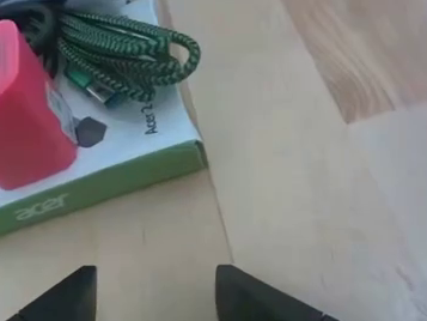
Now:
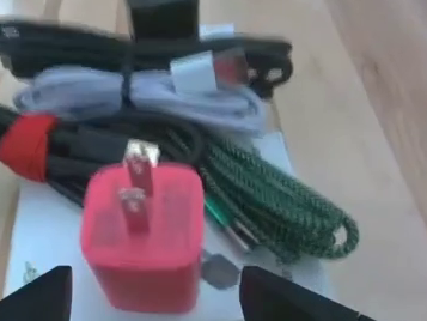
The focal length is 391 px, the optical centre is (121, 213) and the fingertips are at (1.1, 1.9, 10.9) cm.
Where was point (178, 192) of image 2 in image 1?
out of view
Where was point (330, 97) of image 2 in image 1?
out of view
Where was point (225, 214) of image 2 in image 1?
[89, 79]
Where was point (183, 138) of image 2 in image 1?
[41, 20]
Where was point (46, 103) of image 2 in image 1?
out of view
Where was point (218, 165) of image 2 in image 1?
[70, 32]
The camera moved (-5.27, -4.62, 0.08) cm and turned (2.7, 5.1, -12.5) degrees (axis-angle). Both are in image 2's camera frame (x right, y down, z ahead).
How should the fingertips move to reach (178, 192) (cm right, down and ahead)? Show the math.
In image 1: out of view, so can't triangulate
Depth ≈ 11.3 cm
Right of the camera = (x − centre x) × depth / focal length = (178 − 121) × 11.3 / 391 = 1.6 cm
Down from the camera = (y − centre y) × depth / focal length = (192 − 213) × 11.3 / 391 = -0.6 cm
From the fingertips = (right, down, depth) − fingertips = (1.6, -0.6, 11.3) − (1.1, 1.9, 10.9) = (0.5, -2.5, 0.4) cm
Between the fingers? no
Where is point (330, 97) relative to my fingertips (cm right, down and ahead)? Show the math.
In image 1: out of view, so can't triangulate
Depth ≈ 19.6 cm
Right of the camera = (x − centre x) × depth / focal length = (330 − 121) × 19.6 / 391 = 10.5 cm
Down from the camera = (y − centre y) × depth / focal length = (97 − 213) × 19.6 / 391 = -5.8 cm
From the fingertips = (right, down, depth) − fingertips = (10.5, -5.8, 19.6) − (1.1, 1.9, 10.9) = (9.4, -7.7, 8.7) cm
Between the fingers? no
